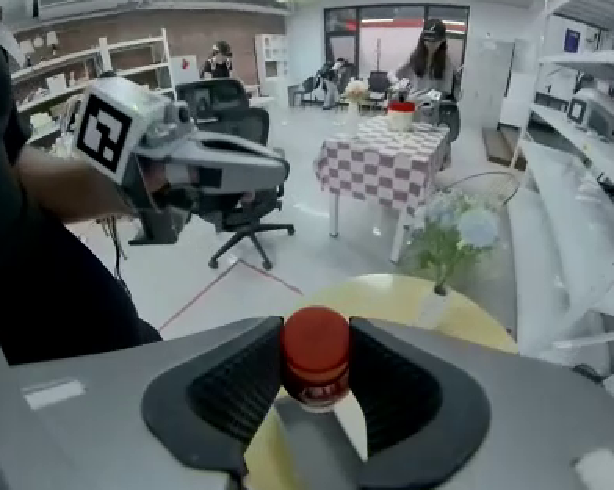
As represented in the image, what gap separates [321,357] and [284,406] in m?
0.36

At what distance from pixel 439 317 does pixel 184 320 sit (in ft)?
4.56

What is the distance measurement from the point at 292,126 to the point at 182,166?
4.44 m

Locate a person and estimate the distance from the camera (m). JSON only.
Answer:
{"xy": [429, 52], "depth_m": 1.243}

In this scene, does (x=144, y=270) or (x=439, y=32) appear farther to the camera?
(x=144, y=270)

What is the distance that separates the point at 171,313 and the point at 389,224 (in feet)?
5.61

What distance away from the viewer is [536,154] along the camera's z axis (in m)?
1.41

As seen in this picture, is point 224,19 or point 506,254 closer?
point 506,254

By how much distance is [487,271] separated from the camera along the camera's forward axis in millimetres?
1453

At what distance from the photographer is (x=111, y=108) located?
0.435 ft

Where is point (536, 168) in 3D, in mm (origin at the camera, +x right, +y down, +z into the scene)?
(1692, -490, 1250)

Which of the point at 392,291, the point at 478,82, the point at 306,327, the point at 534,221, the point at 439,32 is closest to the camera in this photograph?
the point at 306,327

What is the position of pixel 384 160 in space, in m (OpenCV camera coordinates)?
(0.415, -0.442, 1.165)

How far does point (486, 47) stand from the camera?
275.1 centimetres

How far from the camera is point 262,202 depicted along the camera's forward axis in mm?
1336

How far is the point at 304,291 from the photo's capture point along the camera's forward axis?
1.49 m

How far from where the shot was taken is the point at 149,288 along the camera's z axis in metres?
1.54

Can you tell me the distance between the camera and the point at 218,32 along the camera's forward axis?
3495 millimetres
